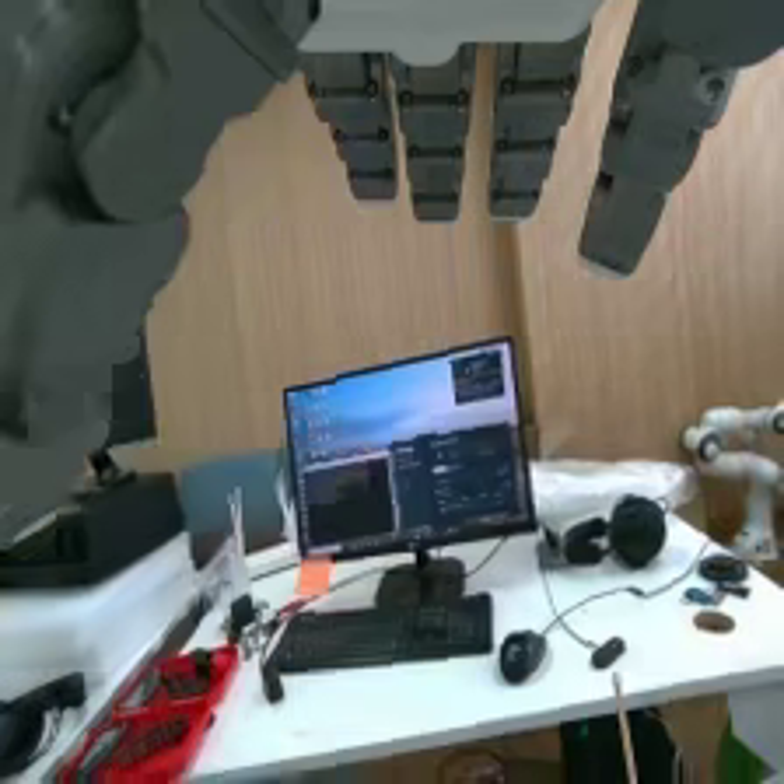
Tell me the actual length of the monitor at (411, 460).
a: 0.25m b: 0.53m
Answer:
b
